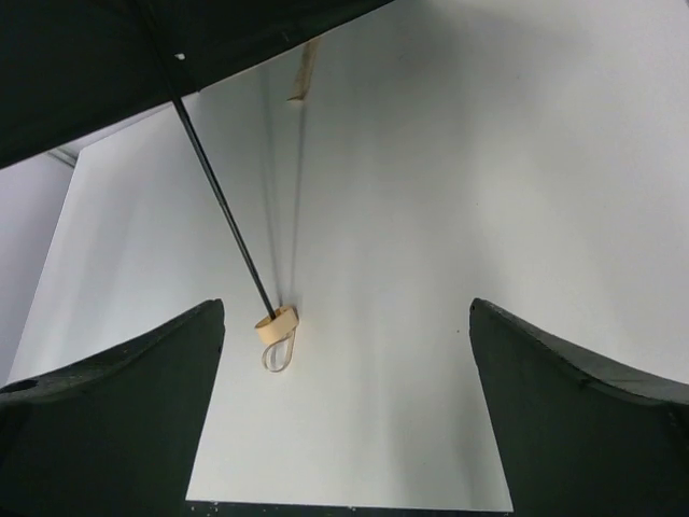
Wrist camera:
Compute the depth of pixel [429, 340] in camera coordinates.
42.8 centimeters.
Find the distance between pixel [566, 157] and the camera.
Somewhere near 43.0 centimeters.
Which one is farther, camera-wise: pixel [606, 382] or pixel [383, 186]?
Pixel [383, 186] is deeper.
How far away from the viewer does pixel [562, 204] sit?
Pixel [562, 204] sits about 41.5 centimeters away.
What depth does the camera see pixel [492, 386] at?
Approximately 12.7 centimeters.
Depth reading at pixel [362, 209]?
52.7 centimeters or so.
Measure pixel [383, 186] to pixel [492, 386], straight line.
About 41.8 centimeters.
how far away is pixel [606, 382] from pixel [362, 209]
It comes to 46.1 centimeters.
